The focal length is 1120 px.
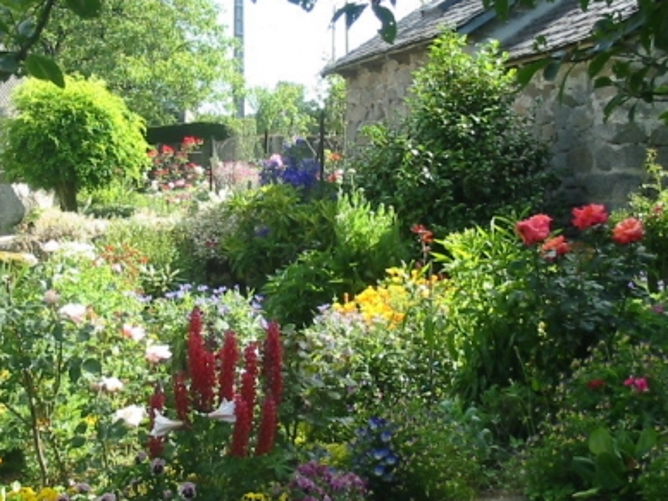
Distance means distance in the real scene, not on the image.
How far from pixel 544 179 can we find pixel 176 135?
16.4m

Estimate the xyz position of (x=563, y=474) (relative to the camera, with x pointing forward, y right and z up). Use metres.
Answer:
(5.16, 1.04, -1.01)

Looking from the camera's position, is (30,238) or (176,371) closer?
(176,371)

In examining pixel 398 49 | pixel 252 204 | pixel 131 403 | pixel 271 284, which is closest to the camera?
pixel 131 403

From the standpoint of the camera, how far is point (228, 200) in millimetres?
11724

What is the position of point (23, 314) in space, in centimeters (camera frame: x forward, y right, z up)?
(516, -144, -29)

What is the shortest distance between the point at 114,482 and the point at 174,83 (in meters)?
25.6

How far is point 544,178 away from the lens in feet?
33.1

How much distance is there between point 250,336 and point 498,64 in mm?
4468

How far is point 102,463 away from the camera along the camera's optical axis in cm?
501

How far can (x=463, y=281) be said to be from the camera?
683cm

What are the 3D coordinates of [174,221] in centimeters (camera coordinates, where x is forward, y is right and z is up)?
(1263, -180, 33)

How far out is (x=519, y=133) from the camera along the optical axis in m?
10.4

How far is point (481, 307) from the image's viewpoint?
662cm

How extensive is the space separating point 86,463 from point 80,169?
10.7 m

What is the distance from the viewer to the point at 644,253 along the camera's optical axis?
261 inches

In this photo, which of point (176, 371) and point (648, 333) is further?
point (648, 333)

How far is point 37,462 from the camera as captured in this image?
5545mm

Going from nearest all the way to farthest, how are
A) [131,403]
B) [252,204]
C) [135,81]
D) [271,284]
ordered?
[131,403]
[271,284]
[252,204]
[135,81]

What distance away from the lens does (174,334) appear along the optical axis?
6.84 metres

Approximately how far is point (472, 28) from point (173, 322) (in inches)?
266

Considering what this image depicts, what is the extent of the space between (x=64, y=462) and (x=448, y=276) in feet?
13.3

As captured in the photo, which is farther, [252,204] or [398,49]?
[398,49]
